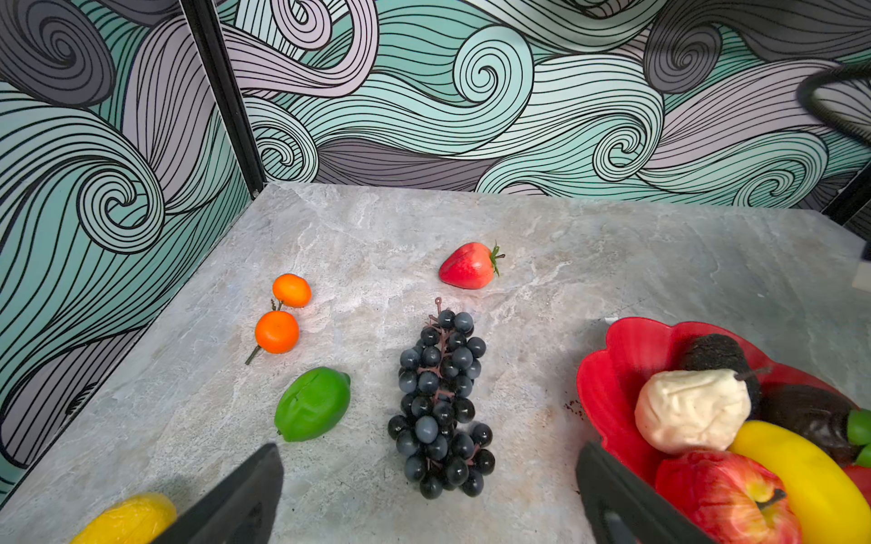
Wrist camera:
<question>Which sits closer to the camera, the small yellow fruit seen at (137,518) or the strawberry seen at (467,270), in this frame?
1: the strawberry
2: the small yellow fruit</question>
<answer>2: the small yellow fruit</answer>
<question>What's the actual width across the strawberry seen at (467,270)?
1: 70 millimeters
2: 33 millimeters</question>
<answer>1: 70 millimeters</answer>
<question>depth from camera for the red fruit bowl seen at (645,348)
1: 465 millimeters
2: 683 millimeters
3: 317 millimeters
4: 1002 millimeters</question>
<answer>3: 317 millimeters</answer>
